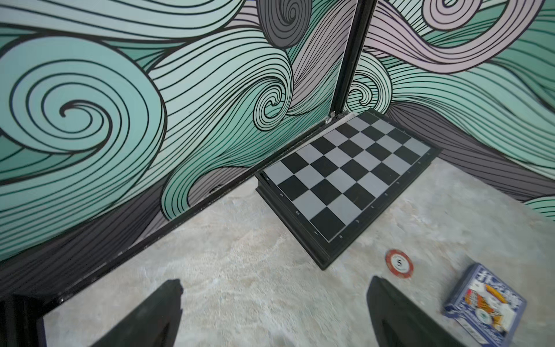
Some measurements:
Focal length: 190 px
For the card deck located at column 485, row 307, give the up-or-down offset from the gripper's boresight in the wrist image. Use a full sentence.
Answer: The TCP, moving up or down in the tool frame to center on the card deck located at column 485, row 307, needs to go 16.8 centimetres down.
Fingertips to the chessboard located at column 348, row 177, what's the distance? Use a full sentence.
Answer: Distance from the claw tips to the chessboard located at column 348, row 177 is estimated at 29.3 centimetres.
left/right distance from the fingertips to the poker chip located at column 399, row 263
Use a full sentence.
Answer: To line the gripper up with the poker chip located at column 399, row 263, it needs to move 19.2 centimetres right.
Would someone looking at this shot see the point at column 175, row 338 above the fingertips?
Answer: No.
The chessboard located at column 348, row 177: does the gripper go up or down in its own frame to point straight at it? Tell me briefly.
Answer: Move the gripper down.
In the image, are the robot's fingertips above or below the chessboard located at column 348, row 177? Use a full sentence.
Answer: The robot's fingertips appear below the chessboard located at column 348, row 177 in the image.
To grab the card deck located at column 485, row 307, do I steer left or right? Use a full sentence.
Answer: From the hand's current position, the card deck located at column 485, row 307 is to the right.
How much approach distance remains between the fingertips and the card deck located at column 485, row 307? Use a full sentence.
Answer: Along the tool axis, the card deck located at column 485, row 307 sits beyond the tool tip by 9.1 centimetres.
